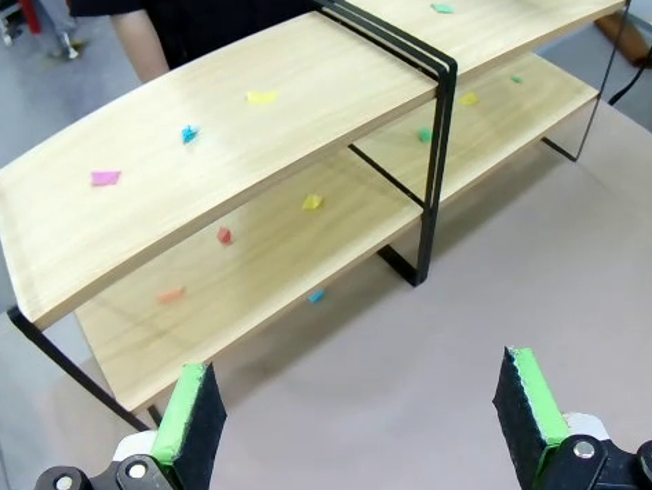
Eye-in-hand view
* **real distance the point at x=651, y=140 to the point at x=297, y=336:** 80.1 cm
* **further back: the point at x=239, y=217 or the point at x=160, y=479:** the point at x=239, y=217
* **3D distance between the point at x=11, y=49 and the point at x=160, y=39:** 307.3 cm
